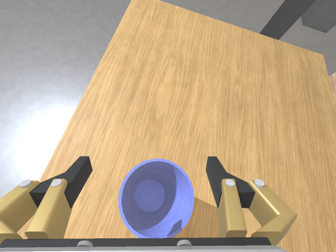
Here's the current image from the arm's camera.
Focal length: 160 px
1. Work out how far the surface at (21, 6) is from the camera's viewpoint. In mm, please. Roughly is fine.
1435
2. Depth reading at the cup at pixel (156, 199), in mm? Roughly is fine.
261
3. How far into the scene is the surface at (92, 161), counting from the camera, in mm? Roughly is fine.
269
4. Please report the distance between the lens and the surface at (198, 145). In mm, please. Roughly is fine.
312
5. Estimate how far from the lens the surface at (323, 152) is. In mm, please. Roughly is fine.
358
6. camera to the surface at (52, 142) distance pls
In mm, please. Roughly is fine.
1072
